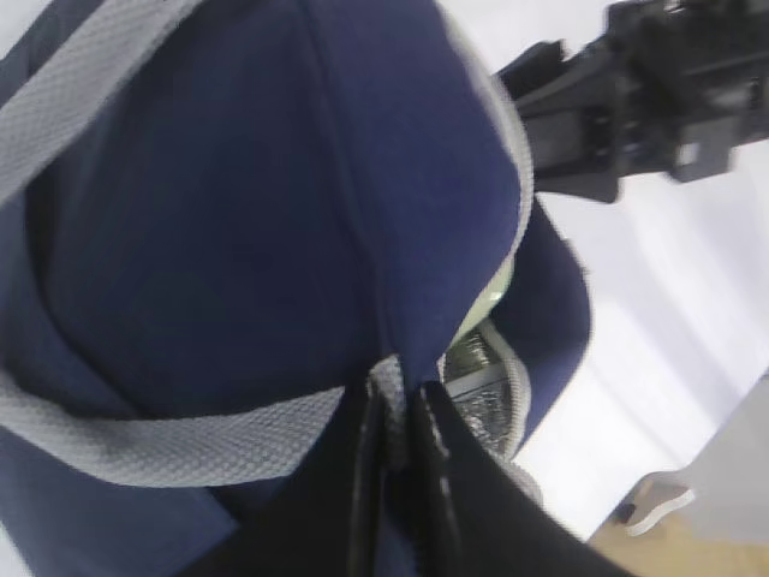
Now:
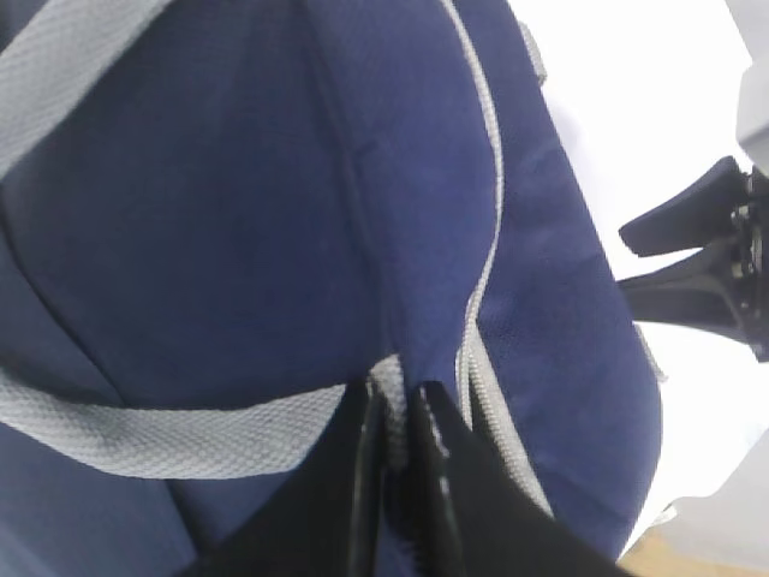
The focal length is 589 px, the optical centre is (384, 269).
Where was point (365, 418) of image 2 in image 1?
on the gripper
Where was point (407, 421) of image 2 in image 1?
on the gripper
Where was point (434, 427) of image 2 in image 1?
on the gripper
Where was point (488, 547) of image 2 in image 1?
on the gripper
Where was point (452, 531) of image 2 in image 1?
on the gripper
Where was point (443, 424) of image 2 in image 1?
on the gripper
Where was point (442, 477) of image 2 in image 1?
on the gripper
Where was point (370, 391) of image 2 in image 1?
on the gripper
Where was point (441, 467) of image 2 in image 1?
on the gripper
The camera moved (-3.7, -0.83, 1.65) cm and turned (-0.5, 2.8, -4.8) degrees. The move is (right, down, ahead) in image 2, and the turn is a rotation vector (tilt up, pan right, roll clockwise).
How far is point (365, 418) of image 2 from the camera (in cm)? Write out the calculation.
In image 1: it moves with the camera, so can't triangulate
Depth ≈ 9.7 cm
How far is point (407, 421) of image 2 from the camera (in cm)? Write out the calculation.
In image 1: it moves with the camera, so can't triangulate
Depth ≈ 10.2 cm
